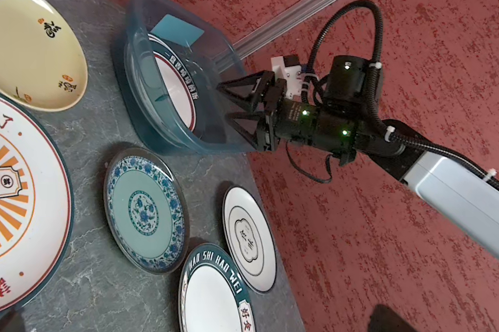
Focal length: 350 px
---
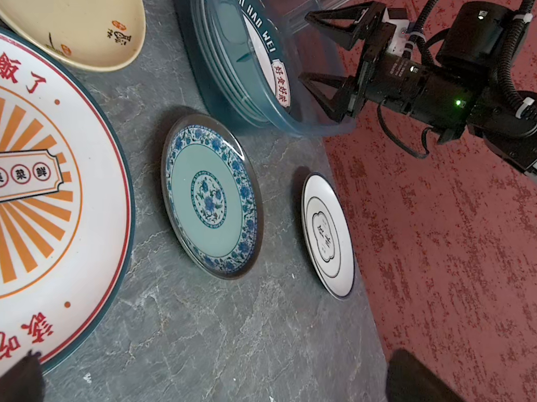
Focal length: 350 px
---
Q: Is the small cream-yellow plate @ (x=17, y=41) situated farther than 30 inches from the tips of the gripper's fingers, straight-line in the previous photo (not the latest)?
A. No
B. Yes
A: A
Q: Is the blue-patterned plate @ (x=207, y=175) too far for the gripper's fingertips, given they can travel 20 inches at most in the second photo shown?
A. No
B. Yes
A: A
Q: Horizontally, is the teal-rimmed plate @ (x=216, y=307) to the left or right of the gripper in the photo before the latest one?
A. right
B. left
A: A
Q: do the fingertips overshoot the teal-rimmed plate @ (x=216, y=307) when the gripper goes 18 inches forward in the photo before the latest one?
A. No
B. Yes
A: B
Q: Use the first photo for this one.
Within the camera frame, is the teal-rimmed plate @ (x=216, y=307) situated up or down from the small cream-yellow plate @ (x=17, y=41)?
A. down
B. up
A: A
